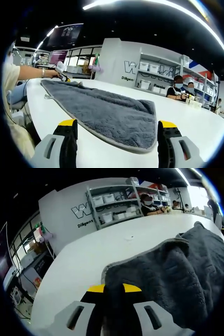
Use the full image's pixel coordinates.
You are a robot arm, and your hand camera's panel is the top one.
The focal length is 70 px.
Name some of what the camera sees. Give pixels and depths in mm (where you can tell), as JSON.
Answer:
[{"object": "white table", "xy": [196, 129]}, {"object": "grey towel", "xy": [105, 112], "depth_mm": 217}]

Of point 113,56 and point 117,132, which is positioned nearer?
point 117,132

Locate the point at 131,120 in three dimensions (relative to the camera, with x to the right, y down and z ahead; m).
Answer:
(0.055, 0.103, 0.185)

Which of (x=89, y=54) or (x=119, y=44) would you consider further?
(x=89, y=54)

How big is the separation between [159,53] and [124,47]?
1449mm

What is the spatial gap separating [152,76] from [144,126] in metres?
2.777

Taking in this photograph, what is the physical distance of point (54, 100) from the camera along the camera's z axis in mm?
208

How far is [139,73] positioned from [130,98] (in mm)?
2592

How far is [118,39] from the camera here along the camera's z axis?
2.862 meters

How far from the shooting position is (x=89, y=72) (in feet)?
10.088

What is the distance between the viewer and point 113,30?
2.369 meters

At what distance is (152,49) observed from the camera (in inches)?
97.54

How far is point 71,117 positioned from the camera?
0.156 meters

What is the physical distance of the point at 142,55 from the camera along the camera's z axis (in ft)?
7.205

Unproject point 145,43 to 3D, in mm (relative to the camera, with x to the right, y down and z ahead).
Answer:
(1382, -1703, 2572)

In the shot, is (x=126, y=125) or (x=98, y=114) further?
(x=98, y=114)

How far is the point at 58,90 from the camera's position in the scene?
0.308 m

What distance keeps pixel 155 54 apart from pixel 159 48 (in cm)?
36.9
